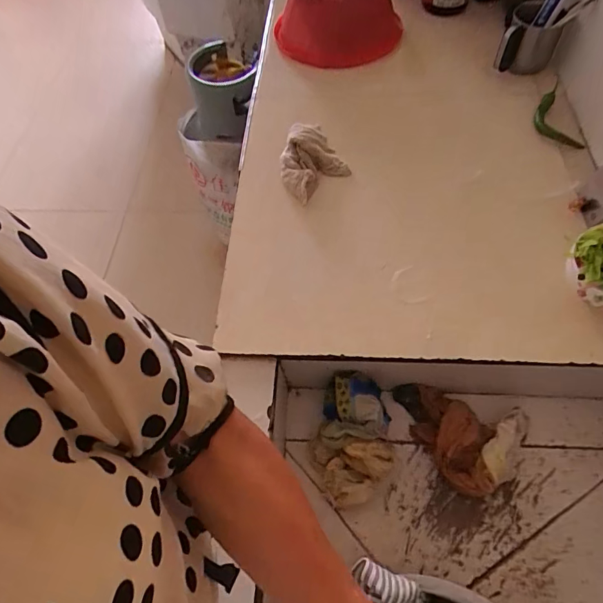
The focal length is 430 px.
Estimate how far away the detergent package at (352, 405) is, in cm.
66.7
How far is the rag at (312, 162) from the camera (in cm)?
82.4
